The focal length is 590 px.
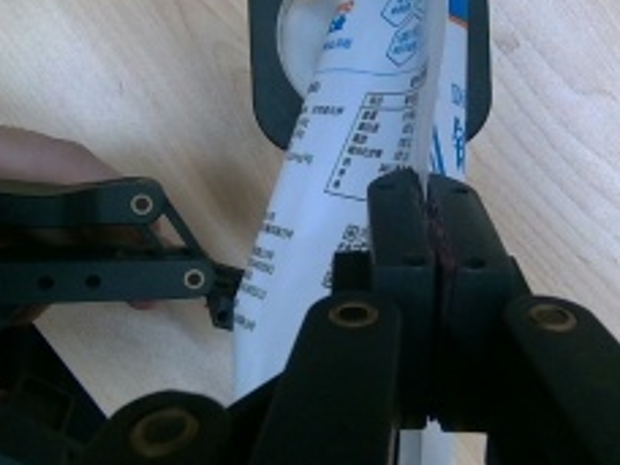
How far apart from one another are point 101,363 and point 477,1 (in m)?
0.216

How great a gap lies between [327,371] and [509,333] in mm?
23

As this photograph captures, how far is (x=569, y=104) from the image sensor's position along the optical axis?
25.1 centimetres

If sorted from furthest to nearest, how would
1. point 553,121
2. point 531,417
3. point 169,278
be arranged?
point 553,121 > point 169,278 > point 531,417

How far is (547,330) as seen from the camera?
0.225ft

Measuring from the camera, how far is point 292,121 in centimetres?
17.8

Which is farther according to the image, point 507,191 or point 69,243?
point 507,191

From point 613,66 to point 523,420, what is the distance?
0.234 meters

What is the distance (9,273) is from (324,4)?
11.5 centimetres

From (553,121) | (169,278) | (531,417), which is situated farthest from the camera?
(553,121)

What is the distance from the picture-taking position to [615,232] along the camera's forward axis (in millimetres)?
254

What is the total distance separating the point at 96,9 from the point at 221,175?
91 mm

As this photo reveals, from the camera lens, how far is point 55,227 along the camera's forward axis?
0.148m

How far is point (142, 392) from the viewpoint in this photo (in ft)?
0.892

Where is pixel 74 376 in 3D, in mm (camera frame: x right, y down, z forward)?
(-104, 64, 275)

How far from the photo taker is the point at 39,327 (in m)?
0.273

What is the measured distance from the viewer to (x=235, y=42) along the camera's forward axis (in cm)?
25.8

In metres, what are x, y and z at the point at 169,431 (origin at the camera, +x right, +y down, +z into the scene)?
(-0.014, 0.019, 0.060)

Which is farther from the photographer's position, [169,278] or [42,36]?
[42,36]

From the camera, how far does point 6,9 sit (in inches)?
10.38

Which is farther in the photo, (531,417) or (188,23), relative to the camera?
(188,23)

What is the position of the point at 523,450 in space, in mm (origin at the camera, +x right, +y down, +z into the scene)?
(25, 25, 67)

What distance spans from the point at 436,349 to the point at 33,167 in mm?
129
